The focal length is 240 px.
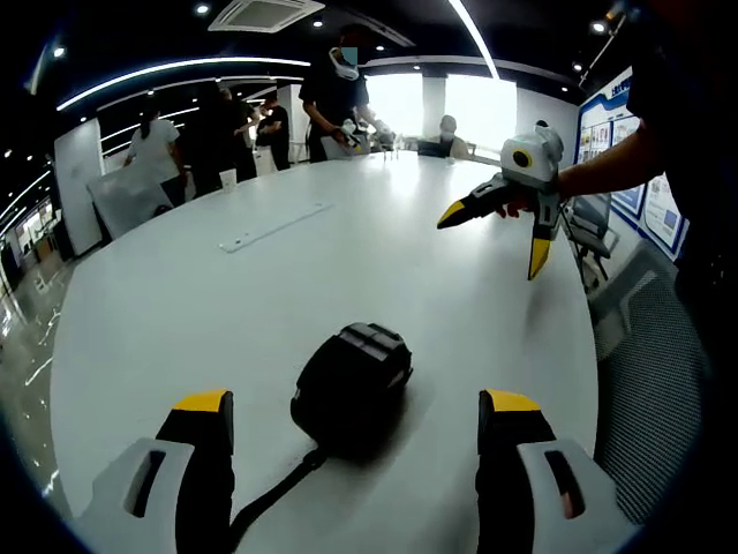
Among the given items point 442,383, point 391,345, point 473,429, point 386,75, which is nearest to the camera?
point 391,345

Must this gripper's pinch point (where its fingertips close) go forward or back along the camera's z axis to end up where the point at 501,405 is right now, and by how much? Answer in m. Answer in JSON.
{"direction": "back", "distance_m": 0.034}

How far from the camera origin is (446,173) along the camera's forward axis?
1.055m

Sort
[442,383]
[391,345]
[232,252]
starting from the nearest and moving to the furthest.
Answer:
1. [391,345]
2. [442,383]
3. [232,252]

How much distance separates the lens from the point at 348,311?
284mm

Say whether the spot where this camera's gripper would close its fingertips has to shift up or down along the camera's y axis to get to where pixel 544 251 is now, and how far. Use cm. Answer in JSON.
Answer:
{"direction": "up", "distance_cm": 9.3}

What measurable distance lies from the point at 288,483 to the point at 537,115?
594.1 cm

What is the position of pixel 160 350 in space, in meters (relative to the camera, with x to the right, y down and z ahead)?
(-0.255, 0.086, 0.216)

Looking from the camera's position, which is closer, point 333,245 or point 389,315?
point 389,315

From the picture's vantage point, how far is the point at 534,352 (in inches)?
8.71

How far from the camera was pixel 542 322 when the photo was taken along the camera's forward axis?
0.256 metres

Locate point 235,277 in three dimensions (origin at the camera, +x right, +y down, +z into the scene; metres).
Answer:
(-0.198, -0.006, 0.339)

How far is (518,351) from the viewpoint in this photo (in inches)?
8.88

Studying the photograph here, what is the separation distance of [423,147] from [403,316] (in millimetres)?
1807

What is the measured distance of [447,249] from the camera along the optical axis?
0.407 m

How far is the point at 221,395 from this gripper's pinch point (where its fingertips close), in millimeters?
74

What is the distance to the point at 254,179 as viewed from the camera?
97.0 cm

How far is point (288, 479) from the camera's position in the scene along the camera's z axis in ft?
0.403

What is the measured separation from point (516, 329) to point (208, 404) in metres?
0.306

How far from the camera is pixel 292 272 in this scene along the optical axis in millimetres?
347

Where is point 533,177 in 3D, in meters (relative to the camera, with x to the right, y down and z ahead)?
(0.205, -0.126, 0.222)

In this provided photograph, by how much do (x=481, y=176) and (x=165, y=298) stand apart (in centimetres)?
138.6

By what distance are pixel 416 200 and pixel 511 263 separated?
0.353m

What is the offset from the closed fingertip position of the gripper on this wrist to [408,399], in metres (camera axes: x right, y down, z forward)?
(0.036, 0.045, 0.078)

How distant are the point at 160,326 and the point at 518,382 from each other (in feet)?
1.458

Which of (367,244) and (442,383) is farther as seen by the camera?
(367,244)

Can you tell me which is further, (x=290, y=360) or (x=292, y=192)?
(x=292, y=192)
